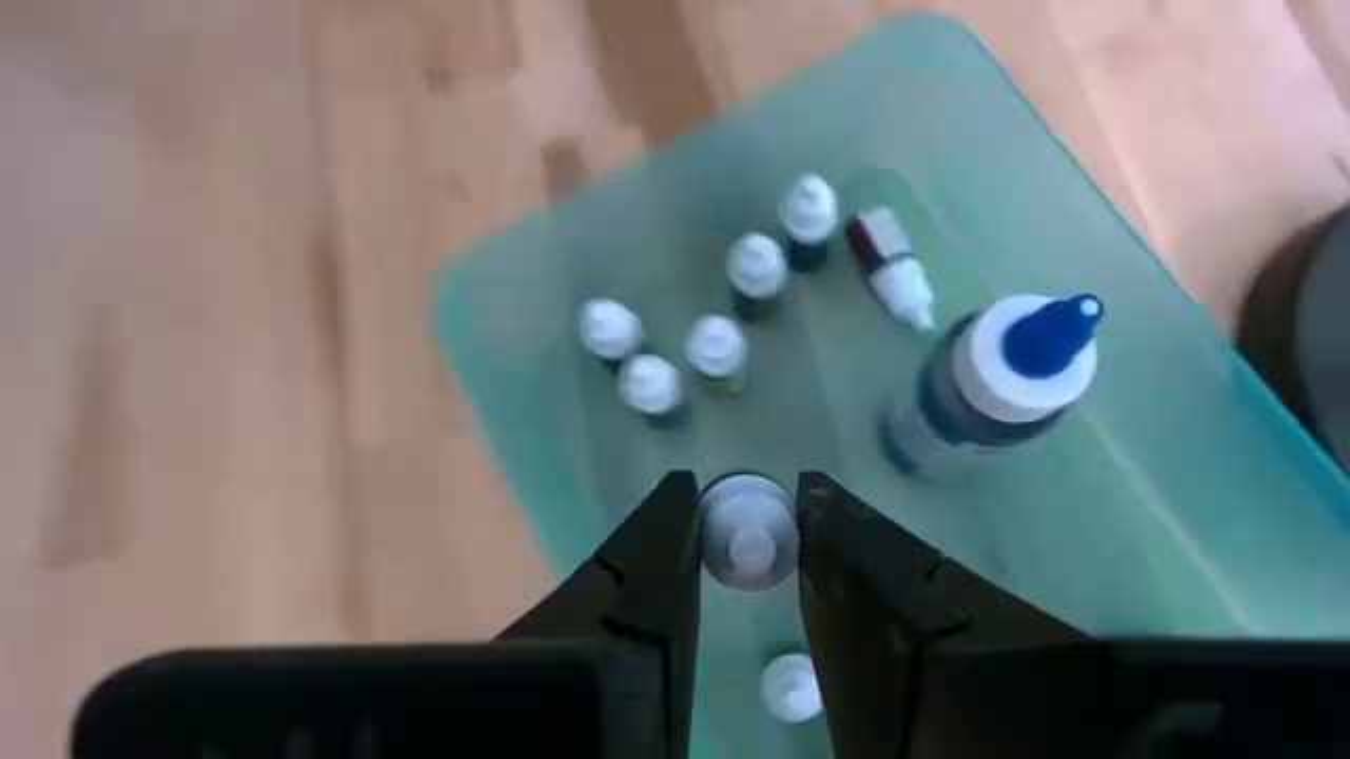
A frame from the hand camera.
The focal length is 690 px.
the small bottle near [878, 241] length (centimetres): 4.8
the white cap near [756, 262] distance to camera (centimetres): 22.1
the white cap near [756, 262] grip opening (centimetres): 1.8
the small bottle near [878, 241] grasp width (centimetres): 1.9
range to the small bottle near [878, 241] (centimetres): 24.2
